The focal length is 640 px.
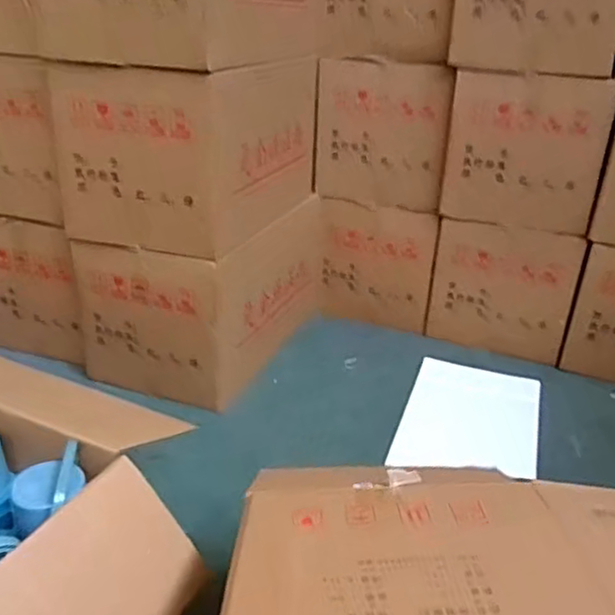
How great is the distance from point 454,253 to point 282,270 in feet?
1.643

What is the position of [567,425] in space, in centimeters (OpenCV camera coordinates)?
(63.9, 29.0, 157.6)

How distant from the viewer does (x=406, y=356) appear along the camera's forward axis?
185.9cm

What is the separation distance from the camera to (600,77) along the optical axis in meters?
1.508

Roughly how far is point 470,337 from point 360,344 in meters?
0.334

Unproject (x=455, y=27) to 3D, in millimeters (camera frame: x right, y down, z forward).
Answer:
(366, -692, 1585)

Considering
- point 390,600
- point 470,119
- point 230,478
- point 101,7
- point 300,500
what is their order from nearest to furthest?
point 390,600, point 300,500, point 101,7, point 230,478, point 470,119

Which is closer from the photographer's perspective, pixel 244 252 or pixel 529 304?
pixel 244 252

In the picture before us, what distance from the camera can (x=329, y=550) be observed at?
2.114 ft

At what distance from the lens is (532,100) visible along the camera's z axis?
62.52 inches

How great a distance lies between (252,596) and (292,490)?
0.189 metres

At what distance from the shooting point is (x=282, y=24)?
4.902ft

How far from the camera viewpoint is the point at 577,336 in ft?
5.860

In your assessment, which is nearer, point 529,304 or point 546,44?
point 546,44

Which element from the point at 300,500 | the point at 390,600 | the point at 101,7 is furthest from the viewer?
the point at 101,7

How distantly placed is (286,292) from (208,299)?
38.2 cm

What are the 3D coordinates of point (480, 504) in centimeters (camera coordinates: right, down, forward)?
(19.2, 21.9, 71.4)

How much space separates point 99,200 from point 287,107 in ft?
1.720

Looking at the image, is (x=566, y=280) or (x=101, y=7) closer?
(x=101, y=7)

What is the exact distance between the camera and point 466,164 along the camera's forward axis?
1729 millimetres

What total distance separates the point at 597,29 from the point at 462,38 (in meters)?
0.305

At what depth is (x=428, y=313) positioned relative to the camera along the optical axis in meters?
1.967

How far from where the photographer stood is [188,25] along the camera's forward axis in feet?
4.032
